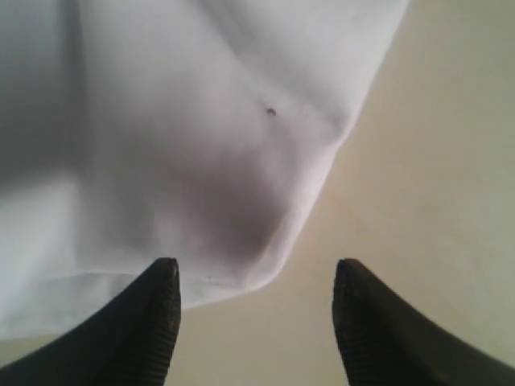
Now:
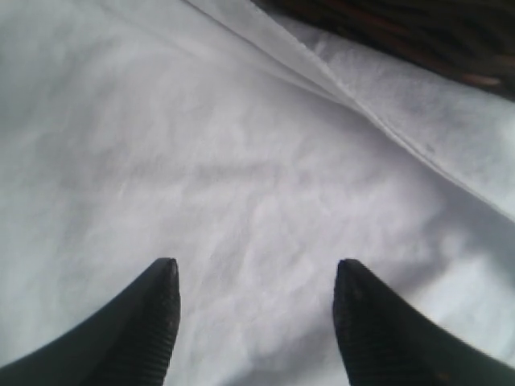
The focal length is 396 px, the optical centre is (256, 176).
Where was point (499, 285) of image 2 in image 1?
out of view
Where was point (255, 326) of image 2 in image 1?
out of view
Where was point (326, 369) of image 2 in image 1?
out of view
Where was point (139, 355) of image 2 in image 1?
on the gripper
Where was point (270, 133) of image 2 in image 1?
out of view
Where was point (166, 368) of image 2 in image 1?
on the gripper
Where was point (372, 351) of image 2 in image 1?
on the gripper
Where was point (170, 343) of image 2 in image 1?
on the gripper
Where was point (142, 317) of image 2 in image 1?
on the gripper
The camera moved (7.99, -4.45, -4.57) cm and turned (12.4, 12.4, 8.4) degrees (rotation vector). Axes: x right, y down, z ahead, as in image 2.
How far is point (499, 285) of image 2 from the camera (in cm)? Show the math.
Same point in image 1: out of view, so can't triangulate
Estimated depth ~ 20.3 cm
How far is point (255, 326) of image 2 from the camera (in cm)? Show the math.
Same point in image 1: out of view, so can't triangulate
Estimated depth ~ 19.3 cm
